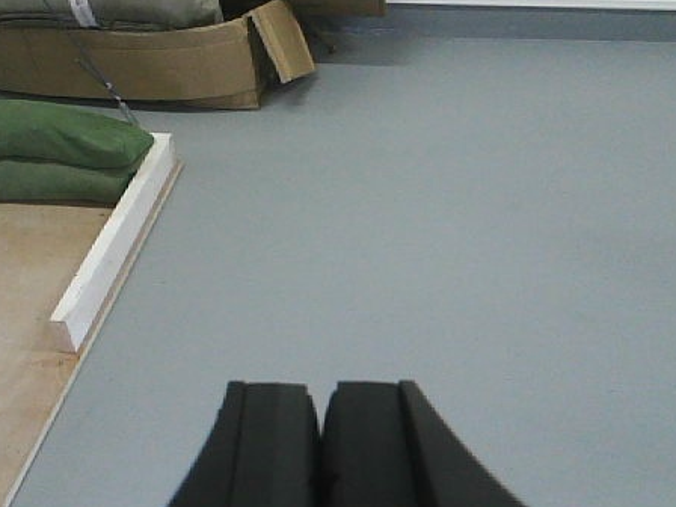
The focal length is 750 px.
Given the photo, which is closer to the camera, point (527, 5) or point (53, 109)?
point (53, 109)

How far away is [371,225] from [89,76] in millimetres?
959

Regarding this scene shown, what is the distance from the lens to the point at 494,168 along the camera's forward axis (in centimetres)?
186.1

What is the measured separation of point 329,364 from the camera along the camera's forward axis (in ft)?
4.427

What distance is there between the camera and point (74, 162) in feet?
5.436

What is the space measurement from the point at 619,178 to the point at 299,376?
99.9cm

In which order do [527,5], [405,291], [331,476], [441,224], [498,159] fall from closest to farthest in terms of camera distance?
1. [331,476]
2. [405,291]
3. [441,224]
4. [498,159]
5. [527,5]

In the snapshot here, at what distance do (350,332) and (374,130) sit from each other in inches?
30.74

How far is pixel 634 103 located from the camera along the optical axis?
2.126 meters

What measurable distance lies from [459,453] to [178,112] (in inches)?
82.18

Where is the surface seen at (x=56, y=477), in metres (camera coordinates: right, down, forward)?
(-0.436, 0.348, 1.163)

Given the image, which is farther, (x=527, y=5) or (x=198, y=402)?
(x=527, y=5)

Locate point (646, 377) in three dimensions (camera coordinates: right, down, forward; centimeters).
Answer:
(53.6, 21.6, 132.5)

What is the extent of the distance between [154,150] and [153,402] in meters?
0.697

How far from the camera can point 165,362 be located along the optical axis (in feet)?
4.439

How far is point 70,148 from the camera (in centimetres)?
163.6

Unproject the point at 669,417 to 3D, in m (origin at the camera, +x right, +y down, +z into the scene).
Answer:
(0.544, 0.270, 1.258)

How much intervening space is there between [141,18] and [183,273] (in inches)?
30.23

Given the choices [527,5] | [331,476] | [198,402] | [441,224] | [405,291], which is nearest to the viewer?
[331,476]

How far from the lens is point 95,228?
5.401 ft

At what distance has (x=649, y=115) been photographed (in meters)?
2.071

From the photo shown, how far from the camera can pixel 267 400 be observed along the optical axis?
122mm

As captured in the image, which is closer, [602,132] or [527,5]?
[602,132]
